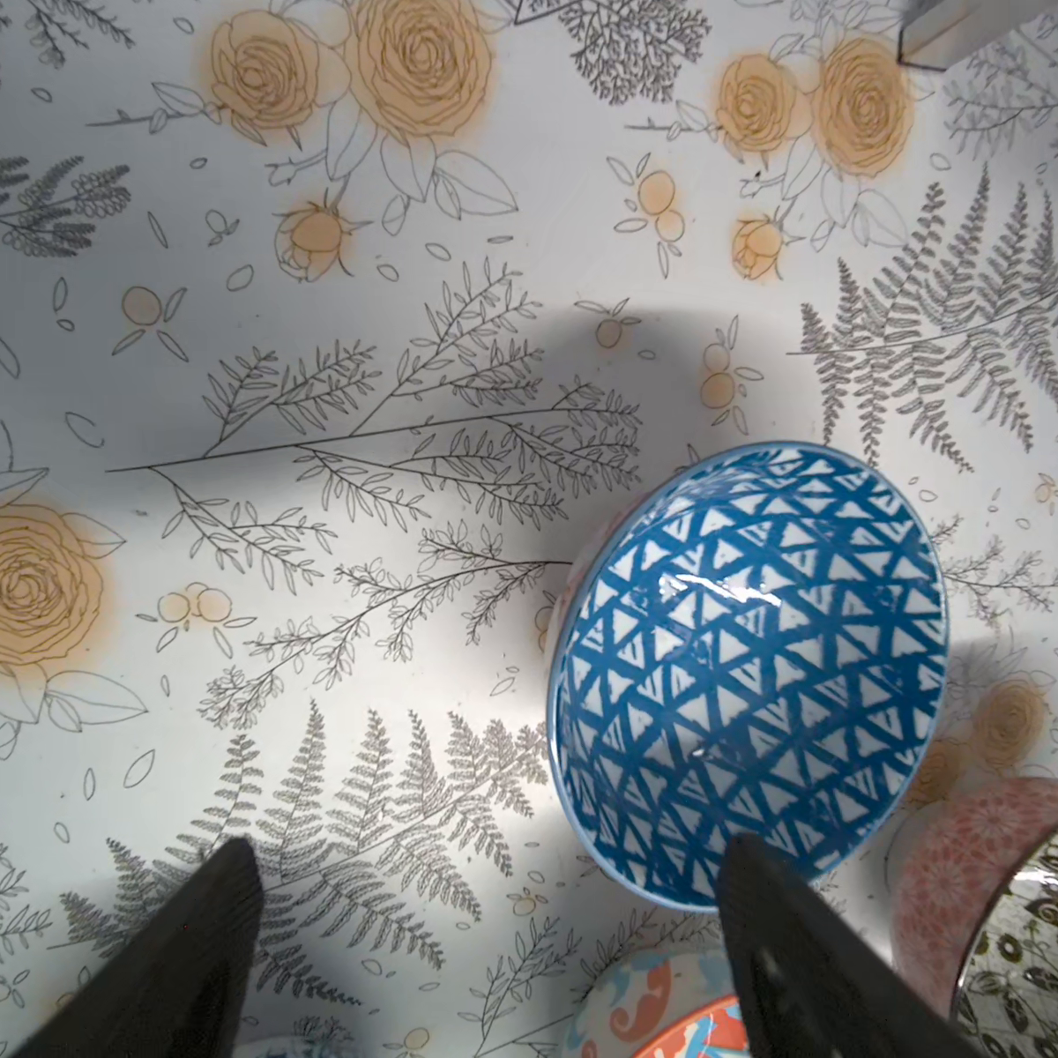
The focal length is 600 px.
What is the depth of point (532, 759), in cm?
20.3
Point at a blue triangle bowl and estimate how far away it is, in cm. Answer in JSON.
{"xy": [747, 679], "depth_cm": 20.0}
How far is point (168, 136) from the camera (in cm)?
15.2
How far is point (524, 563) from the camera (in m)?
0.192
